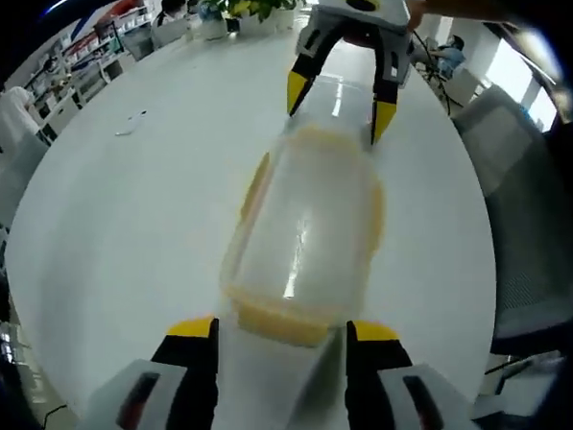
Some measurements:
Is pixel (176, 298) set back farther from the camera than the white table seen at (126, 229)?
no

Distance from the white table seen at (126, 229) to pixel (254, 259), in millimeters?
148 millimeters

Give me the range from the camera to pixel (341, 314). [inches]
5.4 inches

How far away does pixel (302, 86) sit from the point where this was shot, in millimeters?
174 millimeters

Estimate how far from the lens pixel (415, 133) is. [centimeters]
24.7 centimeters

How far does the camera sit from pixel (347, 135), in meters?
0.230 meters

